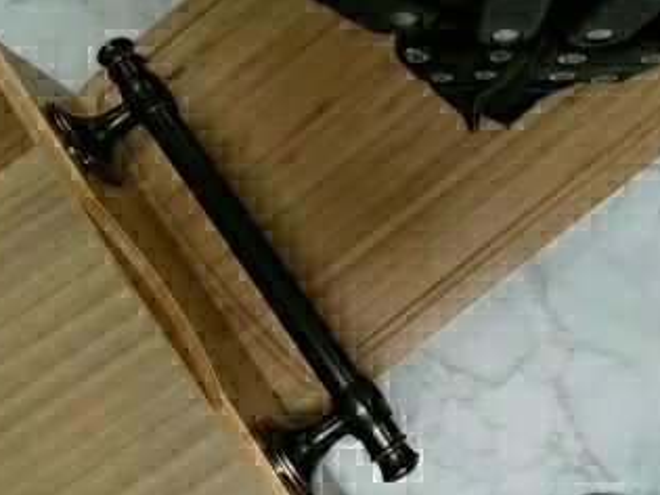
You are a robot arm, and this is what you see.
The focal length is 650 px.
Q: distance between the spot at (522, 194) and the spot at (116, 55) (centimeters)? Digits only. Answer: 27.4
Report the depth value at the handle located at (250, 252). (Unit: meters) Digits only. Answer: 0.380
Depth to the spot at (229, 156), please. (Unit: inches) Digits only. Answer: 17.8
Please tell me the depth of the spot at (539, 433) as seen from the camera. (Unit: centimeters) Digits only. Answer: 41.8
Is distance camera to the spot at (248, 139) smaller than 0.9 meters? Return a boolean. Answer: True
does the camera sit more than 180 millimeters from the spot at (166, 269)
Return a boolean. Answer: True
